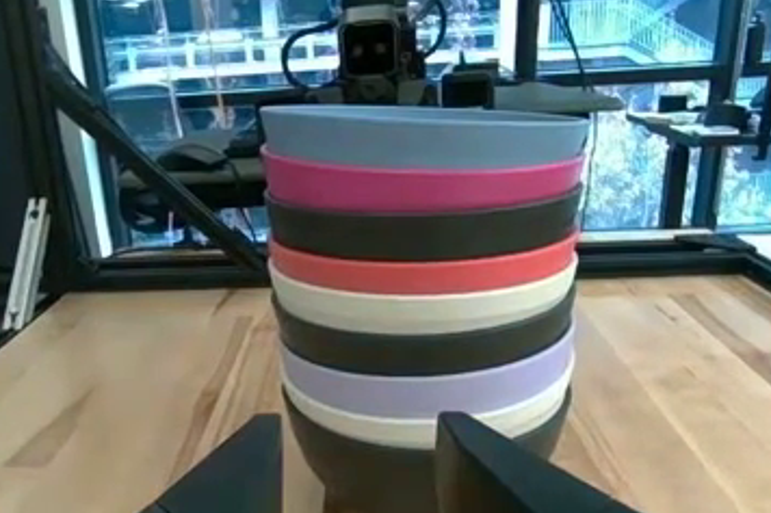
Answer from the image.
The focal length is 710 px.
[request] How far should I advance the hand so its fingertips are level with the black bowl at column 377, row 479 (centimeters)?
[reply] ~19cm
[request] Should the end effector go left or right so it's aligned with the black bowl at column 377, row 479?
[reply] Right
